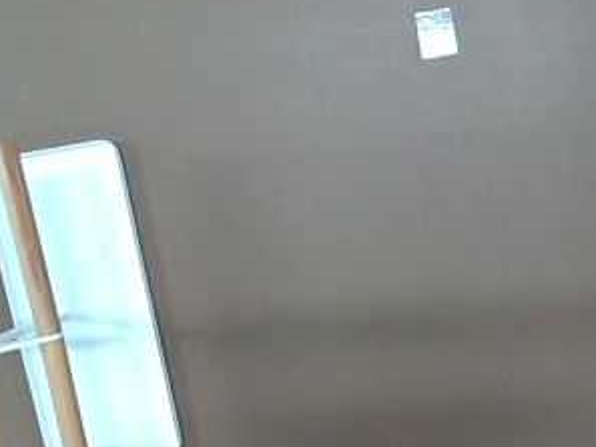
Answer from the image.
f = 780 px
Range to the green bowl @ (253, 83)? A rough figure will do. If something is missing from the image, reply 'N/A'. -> N/A
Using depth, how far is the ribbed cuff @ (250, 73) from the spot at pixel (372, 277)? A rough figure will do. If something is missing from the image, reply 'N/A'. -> N/A
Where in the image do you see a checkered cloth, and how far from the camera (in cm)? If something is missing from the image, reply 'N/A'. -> N/A
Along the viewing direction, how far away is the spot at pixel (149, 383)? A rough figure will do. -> 58 centimetres
